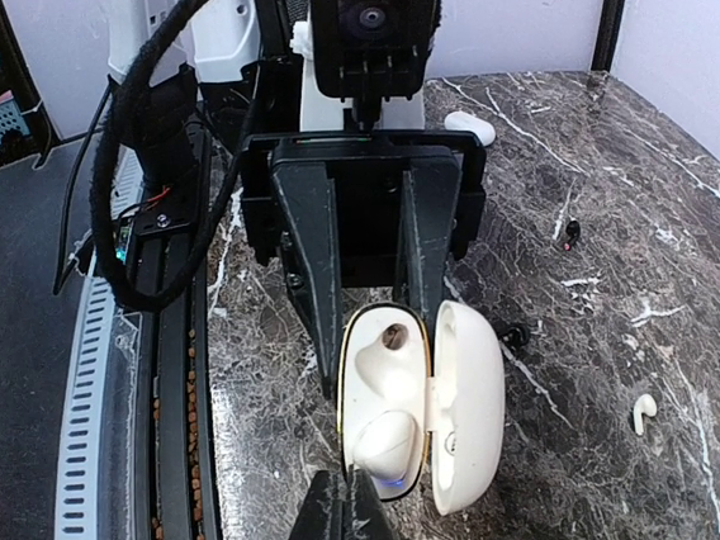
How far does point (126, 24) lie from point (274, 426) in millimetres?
341

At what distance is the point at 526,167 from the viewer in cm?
46.2

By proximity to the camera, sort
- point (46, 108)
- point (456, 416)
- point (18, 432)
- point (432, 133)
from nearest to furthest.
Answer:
point (456, 416)
point (432, 133)
point (18, 432)
point (46, 108)

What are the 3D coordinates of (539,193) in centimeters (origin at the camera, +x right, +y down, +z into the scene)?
(19.1, -8.1, 43.1)

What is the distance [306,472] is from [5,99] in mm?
733

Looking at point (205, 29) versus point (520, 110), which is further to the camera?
point (520, 110)

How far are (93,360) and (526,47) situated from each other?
794 millimetres

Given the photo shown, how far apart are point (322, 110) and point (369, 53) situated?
2.03 inches

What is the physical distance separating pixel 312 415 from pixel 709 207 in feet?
1.680

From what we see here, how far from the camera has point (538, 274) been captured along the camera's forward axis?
358mm

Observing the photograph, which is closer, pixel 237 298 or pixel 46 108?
pixel 237 298

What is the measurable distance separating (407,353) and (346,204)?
7.7 centimetres

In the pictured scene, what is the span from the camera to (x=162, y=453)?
263 mm

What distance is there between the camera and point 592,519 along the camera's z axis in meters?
0.221

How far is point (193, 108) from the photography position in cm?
40.0

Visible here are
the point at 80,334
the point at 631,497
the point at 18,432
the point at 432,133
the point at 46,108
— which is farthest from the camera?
the point at 46,108

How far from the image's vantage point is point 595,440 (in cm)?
25.7

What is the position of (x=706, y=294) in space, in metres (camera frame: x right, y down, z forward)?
(0.338, 0.024, 0.331)

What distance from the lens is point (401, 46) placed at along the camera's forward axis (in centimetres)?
11.8

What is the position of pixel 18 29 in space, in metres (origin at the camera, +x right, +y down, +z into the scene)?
(-0.500, -0.357, 0.432)

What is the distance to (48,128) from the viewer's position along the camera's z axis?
544 mm

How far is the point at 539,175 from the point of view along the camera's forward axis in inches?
17.81

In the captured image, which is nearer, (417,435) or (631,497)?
(417,435)
